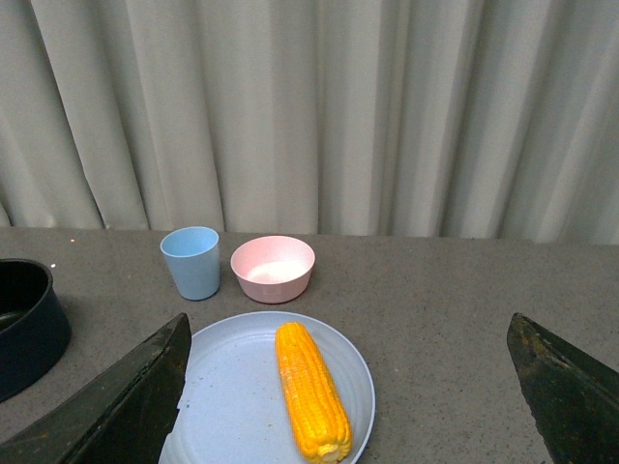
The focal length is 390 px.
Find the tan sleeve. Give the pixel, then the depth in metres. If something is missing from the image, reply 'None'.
None

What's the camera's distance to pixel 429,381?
The camera is 0.420 m from pixel 429,381.

